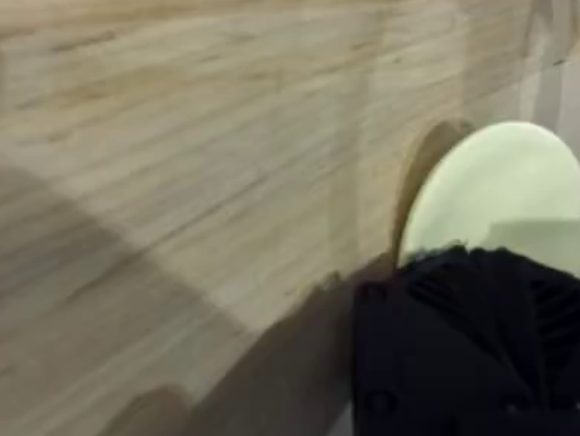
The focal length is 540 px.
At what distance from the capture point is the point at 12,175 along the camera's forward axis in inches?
3.69

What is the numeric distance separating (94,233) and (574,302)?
0.13 meters

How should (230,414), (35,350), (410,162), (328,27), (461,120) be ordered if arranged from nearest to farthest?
1. (35,350)
2. (230,414)
3. (328,27)
4. (410,162)
5. (461,120)

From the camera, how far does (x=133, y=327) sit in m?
0.11

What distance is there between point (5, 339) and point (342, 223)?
0.10 metres

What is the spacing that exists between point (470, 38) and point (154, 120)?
6.56 inches

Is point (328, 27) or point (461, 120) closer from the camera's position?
point (328, 27)

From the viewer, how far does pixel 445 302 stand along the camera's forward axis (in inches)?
6.33

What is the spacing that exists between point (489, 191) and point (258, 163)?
0.335ft

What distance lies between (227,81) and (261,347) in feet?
0.22

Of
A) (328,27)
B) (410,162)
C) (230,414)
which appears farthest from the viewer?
(410,162)

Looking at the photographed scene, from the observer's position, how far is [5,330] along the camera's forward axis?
94mm

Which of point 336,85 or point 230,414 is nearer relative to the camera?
point 230,414

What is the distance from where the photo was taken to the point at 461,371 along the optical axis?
0.432ft

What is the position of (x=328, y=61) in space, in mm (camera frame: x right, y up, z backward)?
(11, 45, -155)

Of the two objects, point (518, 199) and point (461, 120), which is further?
point (461, 120)

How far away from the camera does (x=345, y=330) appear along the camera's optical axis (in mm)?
169

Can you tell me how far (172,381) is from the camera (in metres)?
0.12

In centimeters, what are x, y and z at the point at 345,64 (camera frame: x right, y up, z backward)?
(1.7, 4.6, -16.1)

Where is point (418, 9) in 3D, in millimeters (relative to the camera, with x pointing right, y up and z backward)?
(46, 75, -193)

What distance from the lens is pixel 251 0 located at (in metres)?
0.13

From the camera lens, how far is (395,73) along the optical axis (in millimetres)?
184

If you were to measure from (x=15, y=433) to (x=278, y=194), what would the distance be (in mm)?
76
